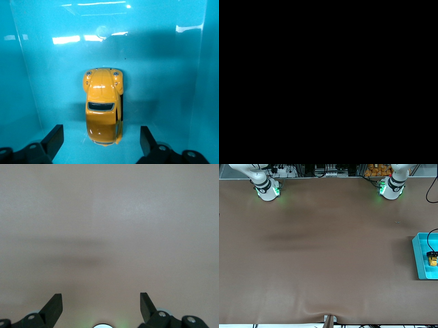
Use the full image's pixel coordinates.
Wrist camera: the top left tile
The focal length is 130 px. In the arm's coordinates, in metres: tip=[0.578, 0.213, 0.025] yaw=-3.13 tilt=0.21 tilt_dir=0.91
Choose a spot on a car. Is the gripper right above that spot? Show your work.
Car: pixel (103, 109)
Spot straight below the gripper: (102, 133)
Error right in the image ≈ 0.004 m
Error up in the image ≈ 0.037 m
Image right, in the arm's axes = (cos(yaw), sin(yaw)) = (cos(-3.13), sin(-3.13)) = (-1.000, -0.012)
Image up, in the arm's axes = (-sin(yaw), cos(yaw)) = (0.012, -1.000)
Move = error right · image right + error up · image up = 0.004 · (-1.000, -0.012) + 0.037 · (0.012, -1.000) = (-0.004, -0.037) m
Target = tip + move = (0.578, 0.213) + (-0.004, -0.037) = (0.574, 0.176) m
Length of the move = √((-0.004)² + (-0.037)²) = 0.037 m
Lined up (within 0.02 m)? 0.037 ≥ 0.02, so no
